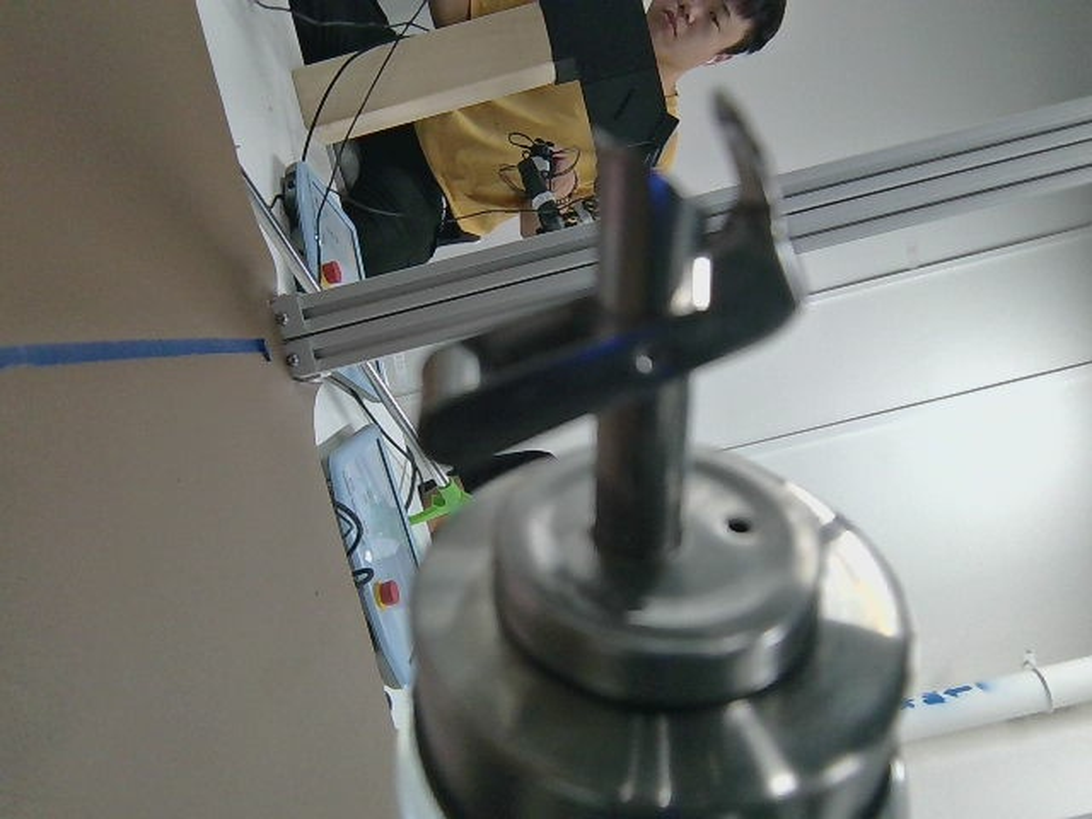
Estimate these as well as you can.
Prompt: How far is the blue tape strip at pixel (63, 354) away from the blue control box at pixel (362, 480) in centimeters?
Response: 63.1 cm

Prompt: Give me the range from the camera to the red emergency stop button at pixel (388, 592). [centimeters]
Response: 91.8 cm

